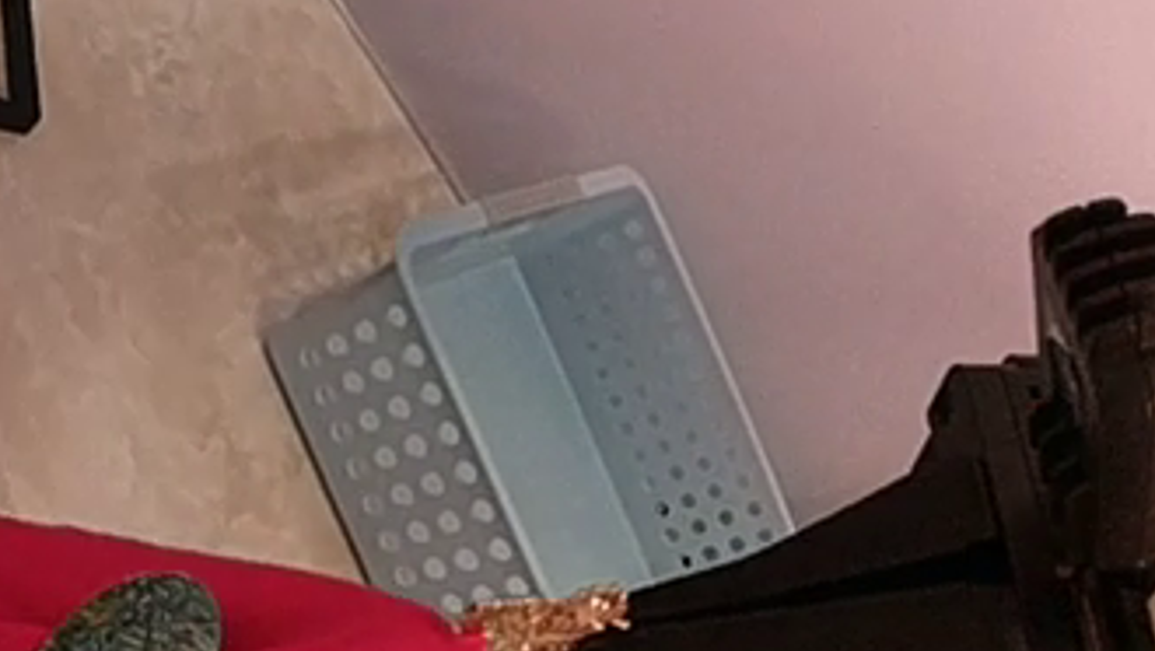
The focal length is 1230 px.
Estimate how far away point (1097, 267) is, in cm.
13.6
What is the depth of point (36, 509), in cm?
37.0
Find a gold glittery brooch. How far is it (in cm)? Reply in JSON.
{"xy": [530, 631], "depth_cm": 20.4}
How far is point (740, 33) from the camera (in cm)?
58.4
